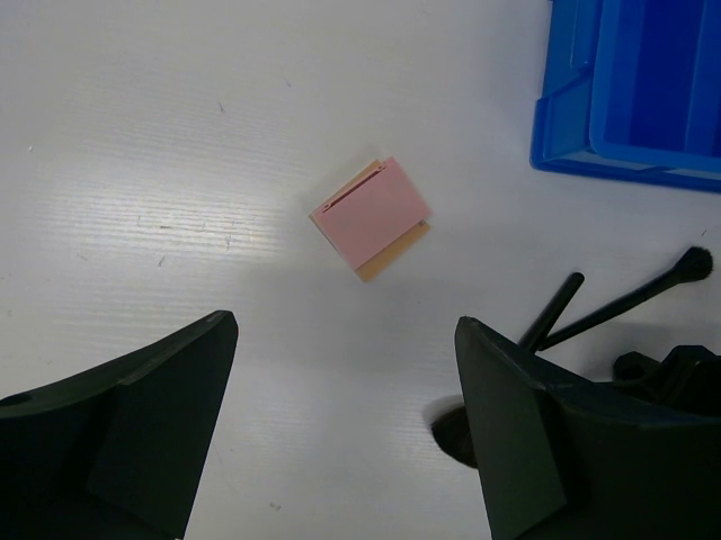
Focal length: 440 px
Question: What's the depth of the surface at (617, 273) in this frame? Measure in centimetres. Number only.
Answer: 38.1

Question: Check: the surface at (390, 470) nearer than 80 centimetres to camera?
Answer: yep

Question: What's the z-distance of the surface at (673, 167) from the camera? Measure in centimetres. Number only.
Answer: 28.1

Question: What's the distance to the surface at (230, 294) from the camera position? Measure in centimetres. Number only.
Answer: 33.2

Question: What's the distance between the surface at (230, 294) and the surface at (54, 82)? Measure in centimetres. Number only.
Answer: 18.8

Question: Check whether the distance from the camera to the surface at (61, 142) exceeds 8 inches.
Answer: yep

